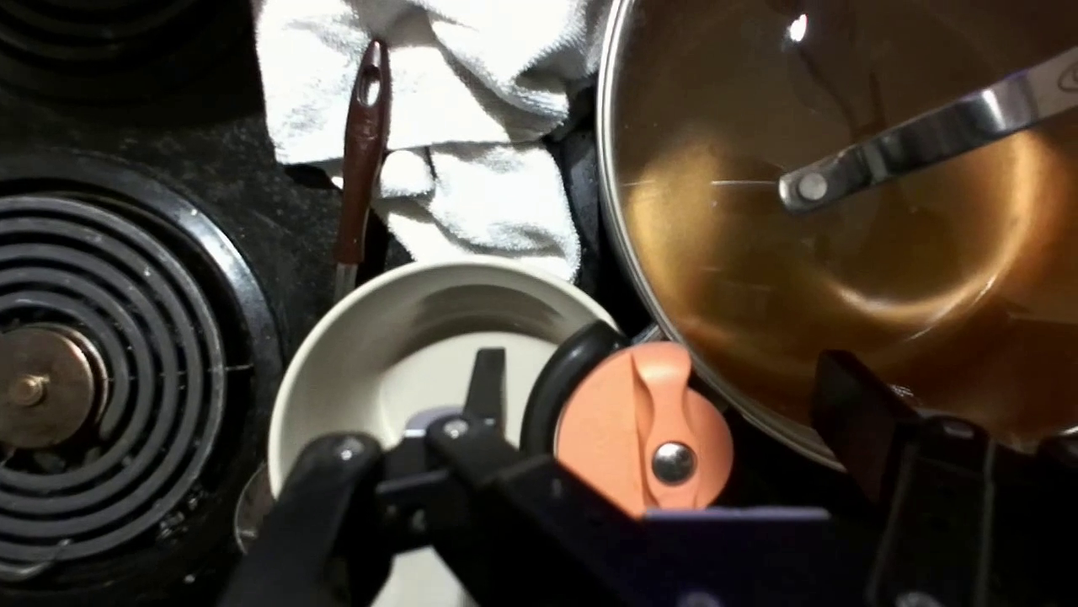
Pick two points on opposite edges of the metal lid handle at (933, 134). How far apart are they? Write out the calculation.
True size ≈ 1.4 cm
Edges: (924, 113), (945, 160)
Apparent size = √((945 − 924)² + (160 − 113)²) = 51 px
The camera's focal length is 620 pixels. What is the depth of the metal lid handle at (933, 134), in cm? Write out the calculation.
Depth = focal length × true size ÷ apparent size = 620 × 1.4 ÷ 51 = 17.0 cm
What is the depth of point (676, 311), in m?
0.279
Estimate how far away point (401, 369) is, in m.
0.305
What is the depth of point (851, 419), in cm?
14.1
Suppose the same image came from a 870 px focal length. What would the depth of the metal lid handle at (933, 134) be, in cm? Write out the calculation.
Depth = focal length × true size ÷ apparent size = 870 × 1.4 ÷ 51 = 23.9 cm
